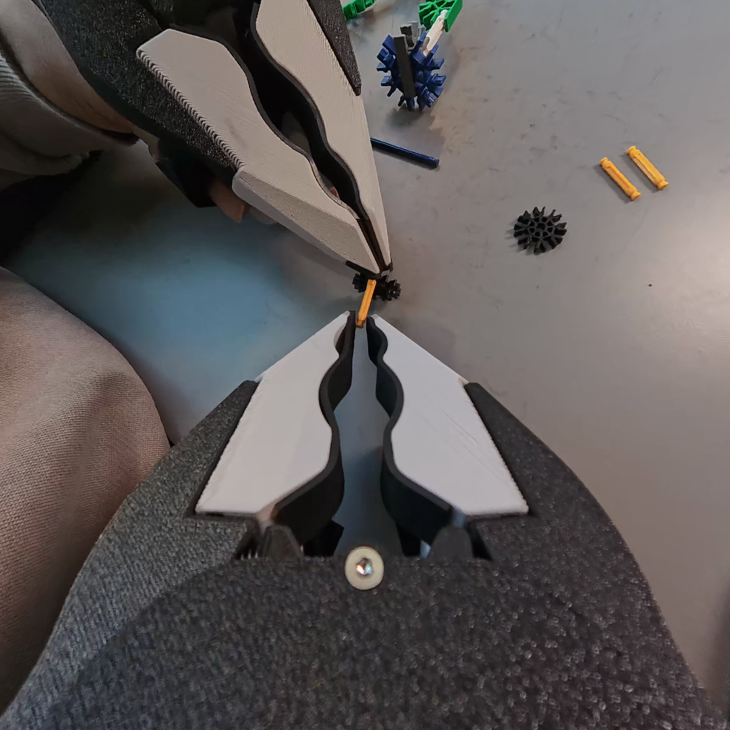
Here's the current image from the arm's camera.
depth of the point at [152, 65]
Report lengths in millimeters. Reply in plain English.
The point at [152, 65] is at a depth of 97 millimeters.
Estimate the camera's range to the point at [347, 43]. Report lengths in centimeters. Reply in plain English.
The estimated depth of the point at [347, 43] from the camera is 12.1 centimeters.
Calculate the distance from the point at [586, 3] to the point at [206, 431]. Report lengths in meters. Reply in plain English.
The point at [586, 3] and the point at [206, 431] sit about 0.296 meters from each other.
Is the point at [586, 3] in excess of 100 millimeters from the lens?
Yes.
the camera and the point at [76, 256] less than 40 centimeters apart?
Yes.
